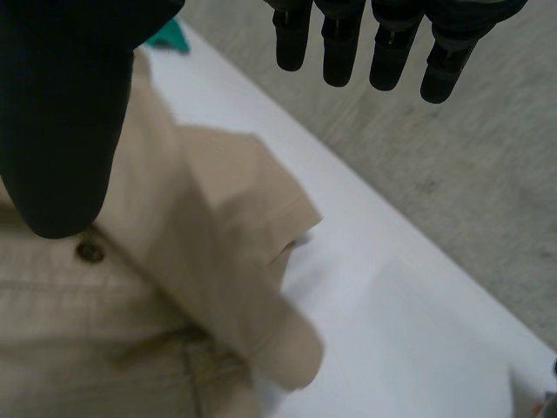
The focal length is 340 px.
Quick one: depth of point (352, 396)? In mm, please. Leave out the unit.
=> 260
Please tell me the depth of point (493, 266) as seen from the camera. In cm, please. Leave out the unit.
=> 57.8
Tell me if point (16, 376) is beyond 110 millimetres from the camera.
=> Yep.
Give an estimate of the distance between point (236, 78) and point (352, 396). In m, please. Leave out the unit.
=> 0.620
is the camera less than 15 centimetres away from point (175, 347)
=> Nope.
